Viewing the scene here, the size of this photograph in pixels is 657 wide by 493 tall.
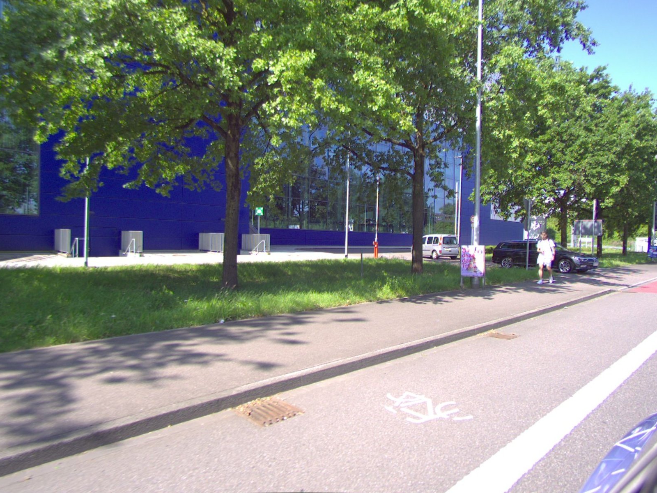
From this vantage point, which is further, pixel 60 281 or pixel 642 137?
pixel 642 137

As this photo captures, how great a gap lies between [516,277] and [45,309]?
1422 cm

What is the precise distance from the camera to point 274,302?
7581mm

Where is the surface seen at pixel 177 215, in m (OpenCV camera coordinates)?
(-9.18, -1.83, 24.19)

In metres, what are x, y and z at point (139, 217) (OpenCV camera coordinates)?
(-10.81, -1.57, 22.58)

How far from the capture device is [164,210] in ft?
77.4

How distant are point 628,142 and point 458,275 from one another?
18434mm

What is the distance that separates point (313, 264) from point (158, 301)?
11.6m

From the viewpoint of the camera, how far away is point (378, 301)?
9001mm

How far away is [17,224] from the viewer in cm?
1854

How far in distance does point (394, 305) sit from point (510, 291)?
4716 mm

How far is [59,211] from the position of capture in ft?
64.9

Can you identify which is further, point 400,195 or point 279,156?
point 400,195

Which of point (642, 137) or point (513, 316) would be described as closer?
point (513, 316)

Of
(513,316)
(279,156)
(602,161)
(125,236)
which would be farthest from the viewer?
(602,161)

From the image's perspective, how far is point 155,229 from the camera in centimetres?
2328

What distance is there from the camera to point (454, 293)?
10815mm

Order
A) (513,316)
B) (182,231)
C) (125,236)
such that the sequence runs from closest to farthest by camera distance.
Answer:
(513,316)
(125,236)
(182,231)

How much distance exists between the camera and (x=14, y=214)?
18.4 metres

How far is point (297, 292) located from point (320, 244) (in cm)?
3325

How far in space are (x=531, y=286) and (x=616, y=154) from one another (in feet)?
59.9

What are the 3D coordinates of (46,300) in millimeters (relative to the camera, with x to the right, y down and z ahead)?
(-4927, 907, 6819)

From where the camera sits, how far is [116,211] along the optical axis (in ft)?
71.2
